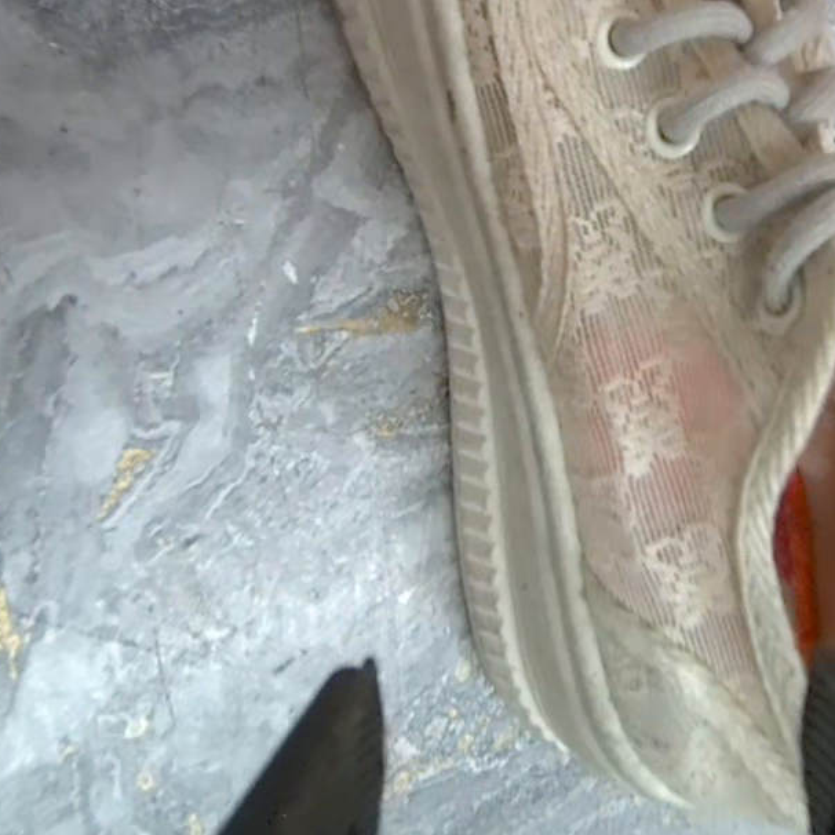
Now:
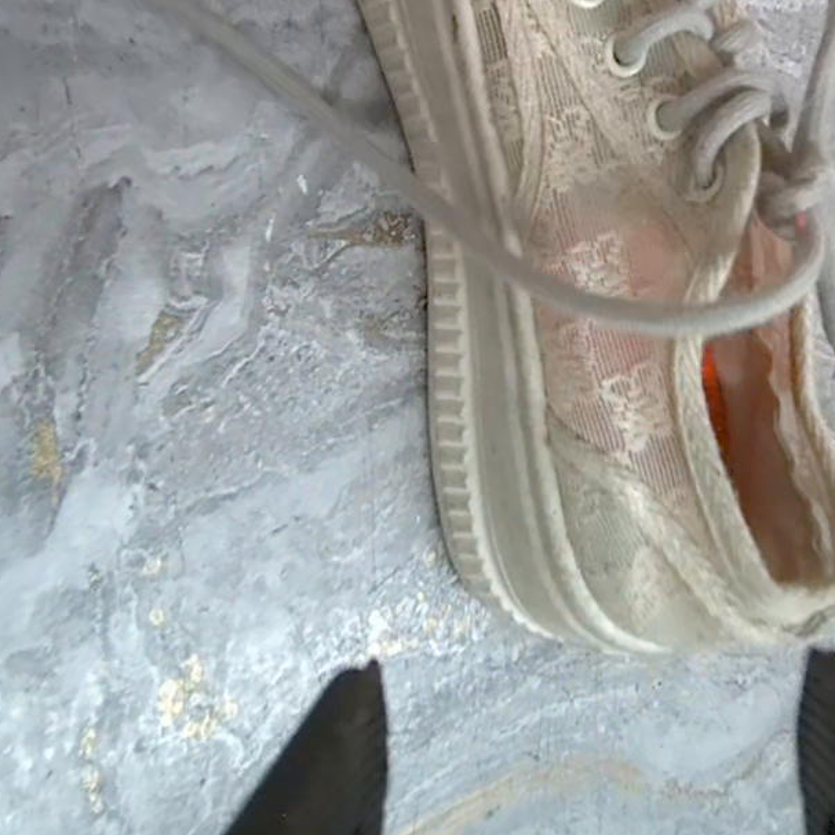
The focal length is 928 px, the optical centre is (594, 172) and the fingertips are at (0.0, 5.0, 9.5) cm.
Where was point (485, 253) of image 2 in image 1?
[502, 374]
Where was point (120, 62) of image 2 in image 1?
[51, 157]
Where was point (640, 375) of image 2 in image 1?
[694, 539]
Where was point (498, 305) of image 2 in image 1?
[521, 432]
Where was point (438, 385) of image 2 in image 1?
[464, 492]
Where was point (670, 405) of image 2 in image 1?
[732, 579]
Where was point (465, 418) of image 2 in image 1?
[493, 537]
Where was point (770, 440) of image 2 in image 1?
out of view
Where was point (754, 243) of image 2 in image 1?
out of view
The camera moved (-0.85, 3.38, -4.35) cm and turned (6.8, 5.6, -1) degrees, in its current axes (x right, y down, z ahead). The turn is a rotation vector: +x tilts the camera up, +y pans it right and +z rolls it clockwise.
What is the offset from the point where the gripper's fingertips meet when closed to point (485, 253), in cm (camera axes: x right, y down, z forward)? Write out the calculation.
Match in image 1: (502, 374)
Lens distortion: small
Without the rotation = (502, 374) rotated by (-6.8, -5.6, 1) degrees = (400, 495)
Shift in y = 495 - 253 = 242 px
Pixels from centre = 495 - 172 = 323 px
Depth = (focal length * move down - pixels from centre * move ahead) / shift = (928 * 3.38 - 323 * (-4.35)) / 242 = (3136.64 - (-1405.05)) / 242 = 4541.69 / 242 = 18.8 cm
Right of the camera = (x - centre x) * depth / focal length = (485 - 594) * 18.8 / 928 = -2.2 cm
Down from the camera = (y - centre y) * depth / focal length = (253 - 172) * 18.8 / 928 = 1.6 cm
Offset = (right, down, depth) - fingertips = (-2.2, 1.6, 18.8) - (0.0, 5.0, 9.5) = (-2.2, -3.4, 9.3) cm
Between the fingers? no
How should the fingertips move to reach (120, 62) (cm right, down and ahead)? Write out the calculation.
Match in image 1: (51, 157)
Lens distortion: small
Without the rotation = (51, 157) rotated by (-6.8, -5.6, 1) degrees = (-82, 259)
Shift in x = -82 - 120 = -202 px
Pixels from centre = -82 - 594 = -676 px
Depth = (focal length * move right - pixels from centre * move ahead) / shift = (928 * (-0.85) - (-676) * (-4.35)) / (-202) = (-788.8 - 2940.6) / (-202) = -3729.4 / (-202) = 18.5 cm
Right of the camera = (x - centre x) * depth / focal length = (120 - 594) * 18.5 / 928 = -9.4 cm
Down from the camera = (y - centre y) * depth / focal length = (62 - 172) * 18.5 / 928 = -2.2 cm
Offset = (right, down, depth) - fingertips = (-9.4, -2.2, 18.5) - (0.0, 5.0, 9.5) = (-9.4, -7.2, 9.0) cm
Between the fingers? no
